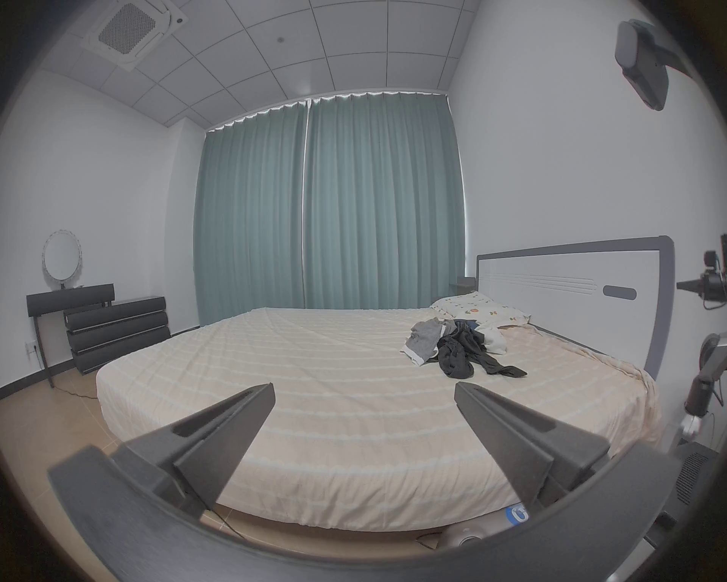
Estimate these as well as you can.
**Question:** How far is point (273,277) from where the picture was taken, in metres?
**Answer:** around 2.072 metres

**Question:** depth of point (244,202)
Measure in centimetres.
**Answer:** around 199.3 centimetres

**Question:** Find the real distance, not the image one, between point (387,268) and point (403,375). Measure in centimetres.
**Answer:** around 147.0 centimetres

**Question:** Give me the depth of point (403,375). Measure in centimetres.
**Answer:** around 59.4 centimetres

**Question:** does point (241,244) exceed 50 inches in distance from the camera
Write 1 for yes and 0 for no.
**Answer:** 1

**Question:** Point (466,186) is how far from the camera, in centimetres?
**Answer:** around 170.8 centimetres

